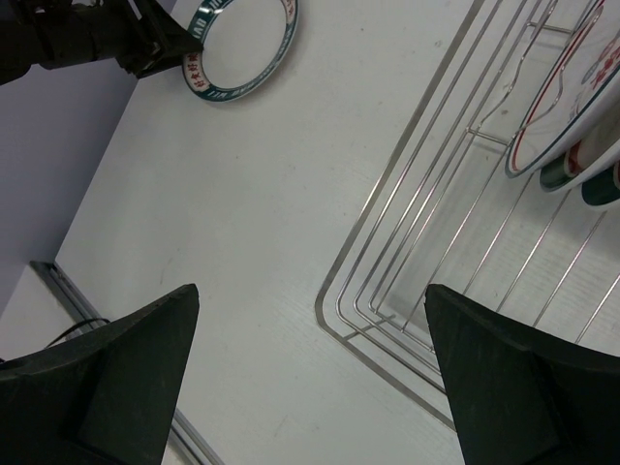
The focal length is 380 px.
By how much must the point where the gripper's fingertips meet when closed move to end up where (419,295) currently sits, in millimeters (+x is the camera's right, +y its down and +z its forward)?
(104, 36, 222)

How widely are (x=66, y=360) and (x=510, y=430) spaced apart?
98mm

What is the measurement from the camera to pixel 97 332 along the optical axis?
0.097 m

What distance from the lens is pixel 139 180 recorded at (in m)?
0.597

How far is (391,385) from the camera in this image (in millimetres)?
369

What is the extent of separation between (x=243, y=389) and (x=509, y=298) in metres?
0.307

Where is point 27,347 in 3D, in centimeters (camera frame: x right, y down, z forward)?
(-50.1, 19.6, 65.7)

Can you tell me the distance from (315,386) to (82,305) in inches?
17.23

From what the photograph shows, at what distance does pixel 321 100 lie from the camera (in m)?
0.459

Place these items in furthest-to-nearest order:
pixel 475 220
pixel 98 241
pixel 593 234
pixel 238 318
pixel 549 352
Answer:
pixel 98 241 > pixel 238 318 > pixel 475 220 > pixel 593 234 > pixel 549 352

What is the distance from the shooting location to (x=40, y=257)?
709mm

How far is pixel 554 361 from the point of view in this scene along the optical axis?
72mm

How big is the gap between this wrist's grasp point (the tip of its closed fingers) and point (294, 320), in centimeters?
29.2

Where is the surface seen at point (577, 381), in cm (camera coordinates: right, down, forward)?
(4.5, 2.5, 6.4)

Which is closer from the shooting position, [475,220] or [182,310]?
[182,310]

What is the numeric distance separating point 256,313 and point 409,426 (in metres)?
0.207

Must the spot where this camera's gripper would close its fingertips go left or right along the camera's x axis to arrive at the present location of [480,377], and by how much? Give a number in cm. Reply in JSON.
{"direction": "right", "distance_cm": 4.6}

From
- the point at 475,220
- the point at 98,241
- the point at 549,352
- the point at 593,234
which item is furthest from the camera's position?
the point at 98,241

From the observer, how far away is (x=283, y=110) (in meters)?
0.483

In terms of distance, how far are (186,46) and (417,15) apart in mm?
317

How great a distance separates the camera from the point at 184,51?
532 millimetres

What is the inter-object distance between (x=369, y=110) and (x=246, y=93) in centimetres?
16.6

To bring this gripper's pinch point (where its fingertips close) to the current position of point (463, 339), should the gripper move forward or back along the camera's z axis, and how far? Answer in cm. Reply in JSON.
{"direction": "back", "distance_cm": 3.7}

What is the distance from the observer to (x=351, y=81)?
44.3 cm

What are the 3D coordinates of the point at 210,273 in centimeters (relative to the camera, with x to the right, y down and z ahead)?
(-13.6, 5.0, 49.9)

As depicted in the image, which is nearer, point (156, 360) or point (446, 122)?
point (156, 360)

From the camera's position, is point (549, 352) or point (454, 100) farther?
point (454, 100)
